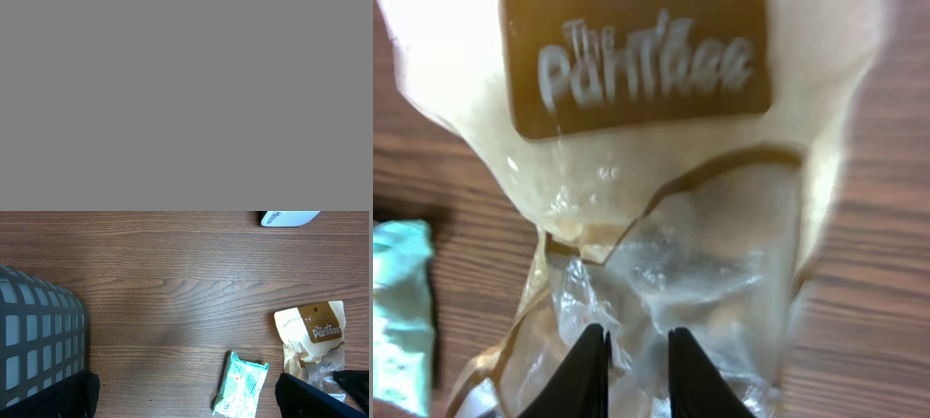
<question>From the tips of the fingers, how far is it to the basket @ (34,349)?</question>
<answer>It measures 17.0 centimeters.</answer>
